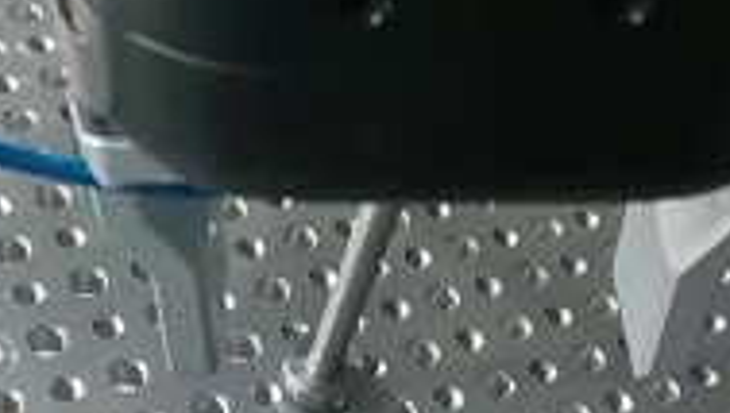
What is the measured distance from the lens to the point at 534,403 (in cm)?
28.2

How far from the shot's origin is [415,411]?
27.2 centimetres

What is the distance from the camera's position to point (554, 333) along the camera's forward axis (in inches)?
11.79

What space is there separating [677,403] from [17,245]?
6.56 inches

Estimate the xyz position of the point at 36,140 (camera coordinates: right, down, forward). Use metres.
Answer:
(-0.085, -0.017, 0.304)

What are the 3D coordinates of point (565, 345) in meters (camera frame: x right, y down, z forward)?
(0.051, 0.035, 0.298)

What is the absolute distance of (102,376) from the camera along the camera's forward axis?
0.257 metres

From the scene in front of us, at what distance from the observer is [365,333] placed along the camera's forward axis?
28.5 centimetres

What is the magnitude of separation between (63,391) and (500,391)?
0.103 meters

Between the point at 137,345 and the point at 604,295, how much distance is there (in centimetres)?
12.6

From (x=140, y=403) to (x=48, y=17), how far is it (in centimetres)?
13.4

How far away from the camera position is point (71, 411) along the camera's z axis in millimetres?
248

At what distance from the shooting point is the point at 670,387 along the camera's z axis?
296mm

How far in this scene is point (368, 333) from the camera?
0.285m

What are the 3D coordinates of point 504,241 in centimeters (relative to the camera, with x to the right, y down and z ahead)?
(3.8, 0.9, 31.9)

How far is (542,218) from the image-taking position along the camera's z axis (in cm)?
32.8
